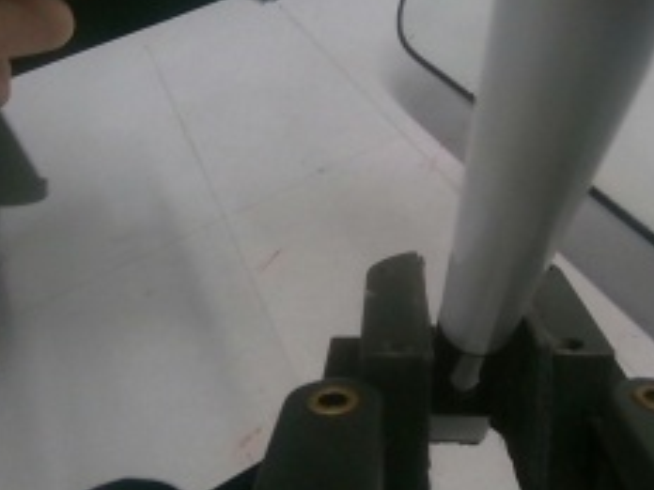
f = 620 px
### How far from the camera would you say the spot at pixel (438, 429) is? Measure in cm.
Roughly 9.8 cm.

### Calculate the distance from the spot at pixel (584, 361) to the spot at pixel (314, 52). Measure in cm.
Close to 33.3 cm.

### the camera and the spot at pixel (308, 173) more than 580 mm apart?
No

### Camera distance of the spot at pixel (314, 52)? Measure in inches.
I'd say 14.8 in.

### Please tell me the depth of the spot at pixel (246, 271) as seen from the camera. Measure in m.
Estimated at 0.258 m.

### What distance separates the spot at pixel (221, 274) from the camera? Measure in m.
It's about 0.261 m away.

